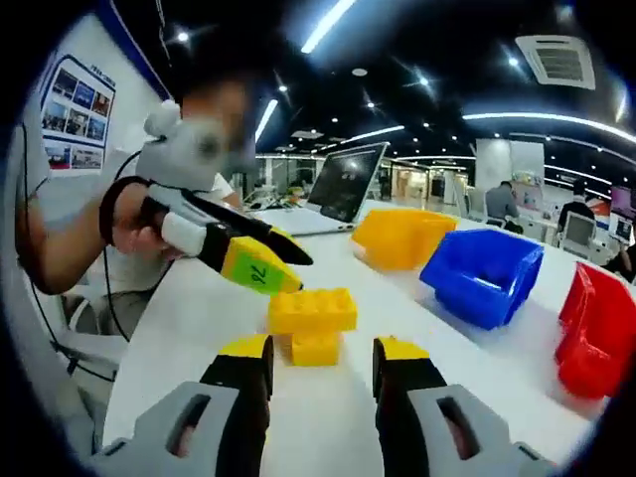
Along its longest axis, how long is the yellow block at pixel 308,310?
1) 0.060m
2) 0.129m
1) 0.060m

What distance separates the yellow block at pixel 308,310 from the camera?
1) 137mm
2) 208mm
1) 137mm

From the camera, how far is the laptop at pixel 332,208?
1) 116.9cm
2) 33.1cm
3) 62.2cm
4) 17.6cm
3) 62.2cm

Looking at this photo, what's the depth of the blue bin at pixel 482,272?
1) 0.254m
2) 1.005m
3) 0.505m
1) 0.254m

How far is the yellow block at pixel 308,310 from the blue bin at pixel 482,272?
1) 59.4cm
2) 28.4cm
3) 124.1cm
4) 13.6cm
2) 28.4cm

